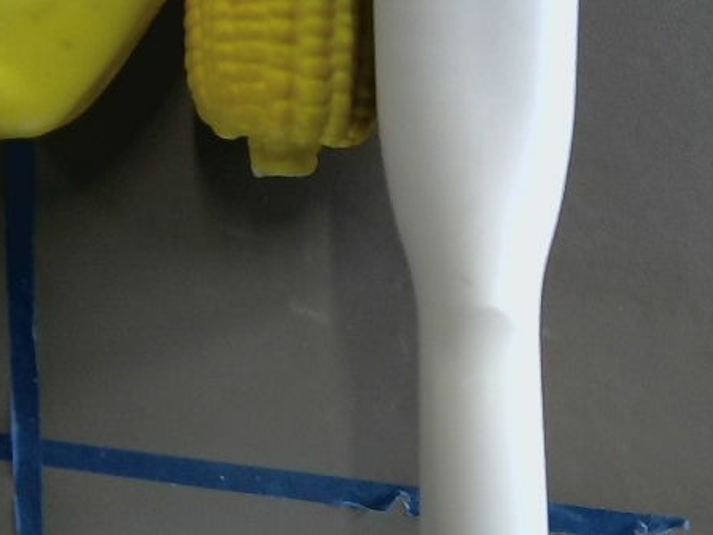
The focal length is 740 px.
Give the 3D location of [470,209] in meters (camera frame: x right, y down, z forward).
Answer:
(0.019, -0.010, 0.121)

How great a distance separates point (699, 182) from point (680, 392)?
0.063 meters

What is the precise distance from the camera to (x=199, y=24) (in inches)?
6.70

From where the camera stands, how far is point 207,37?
168 mm

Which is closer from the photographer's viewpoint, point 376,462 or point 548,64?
point 548,64

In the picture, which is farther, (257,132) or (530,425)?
(257,132)

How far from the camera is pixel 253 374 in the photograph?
240mm

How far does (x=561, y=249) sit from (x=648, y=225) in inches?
1.02

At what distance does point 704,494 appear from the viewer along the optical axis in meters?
0.221

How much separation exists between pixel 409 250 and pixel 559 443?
12.4cm

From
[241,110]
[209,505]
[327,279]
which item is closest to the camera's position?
[241,110]

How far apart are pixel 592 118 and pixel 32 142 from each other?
0.562 ft

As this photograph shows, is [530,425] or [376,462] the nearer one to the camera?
[530,425]

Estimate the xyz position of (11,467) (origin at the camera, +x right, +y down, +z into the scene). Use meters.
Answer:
(-0.118, 0.068, 0.264)

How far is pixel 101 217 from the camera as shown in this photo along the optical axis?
0.238 m

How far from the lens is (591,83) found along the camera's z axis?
0.201 meters

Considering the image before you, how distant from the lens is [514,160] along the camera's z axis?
0.121 metres

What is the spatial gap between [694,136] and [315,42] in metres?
0.111

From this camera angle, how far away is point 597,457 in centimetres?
22.5

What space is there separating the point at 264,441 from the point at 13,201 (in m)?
0.111

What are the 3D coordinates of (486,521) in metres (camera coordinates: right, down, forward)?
(0.020, 0.040, 0.116)

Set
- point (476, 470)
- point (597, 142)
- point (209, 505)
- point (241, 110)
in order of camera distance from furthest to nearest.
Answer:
point (209, 505), point (597, 142), point (241, 110), point (476, 470)

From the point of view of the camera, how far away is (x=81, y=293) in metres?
0.245
